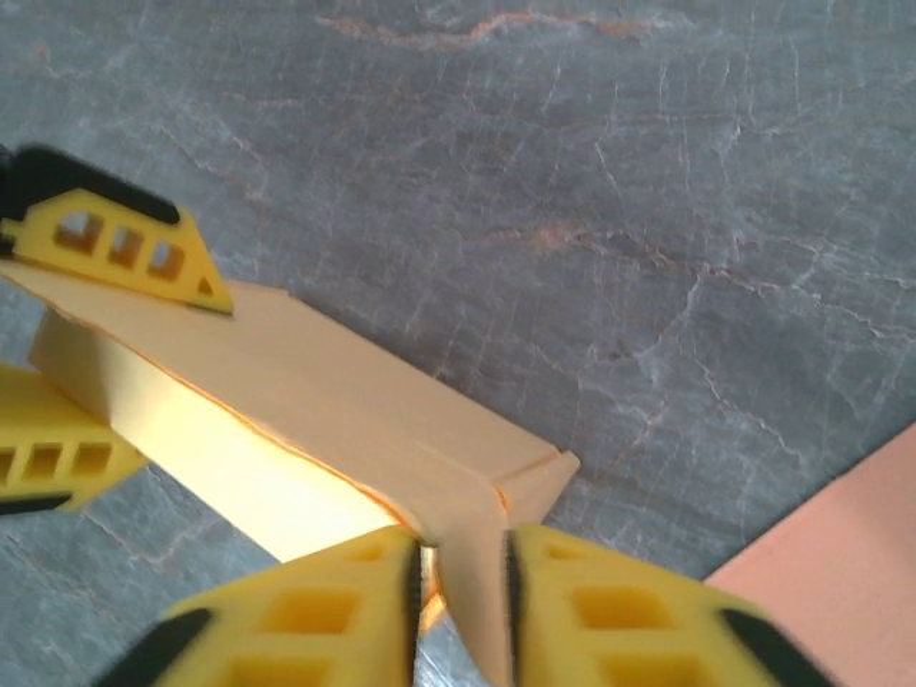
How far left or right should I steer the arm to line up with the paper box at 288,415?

39 mm left.

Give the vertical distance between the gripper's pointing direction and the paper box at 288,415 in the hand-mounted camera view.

3 mm up.

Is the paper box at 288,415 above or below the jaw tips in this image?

Above.

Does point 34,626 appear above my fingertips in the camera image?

No.

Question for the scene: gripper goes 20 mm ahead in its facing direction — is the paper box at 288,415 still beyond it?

Yes.

